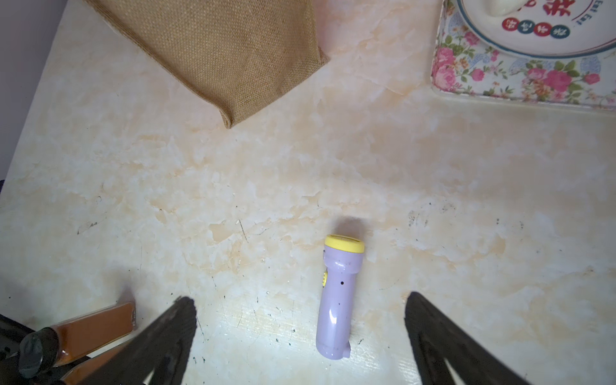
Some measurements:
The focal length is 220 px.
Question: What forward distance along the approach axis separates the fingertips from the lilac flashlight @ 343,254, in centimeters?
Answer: 11.8

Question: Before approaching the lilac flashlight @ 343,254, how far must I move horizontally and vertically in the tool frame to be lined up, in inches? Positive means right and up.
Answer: [1.8, -3.2]

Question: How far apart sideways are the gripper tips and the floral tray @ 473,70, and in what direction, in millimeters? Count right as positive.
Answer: 221

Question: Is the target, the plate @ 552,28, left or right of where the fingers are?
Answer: right

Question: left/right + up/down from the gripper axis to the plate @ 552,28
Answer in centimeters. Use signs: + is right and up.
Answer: [30.2, 12.9]

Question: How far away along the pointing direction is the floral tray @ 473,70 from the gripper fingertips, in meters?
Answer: 0.249

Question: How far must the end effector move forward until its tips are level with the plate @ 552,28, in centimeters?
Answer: 24.9

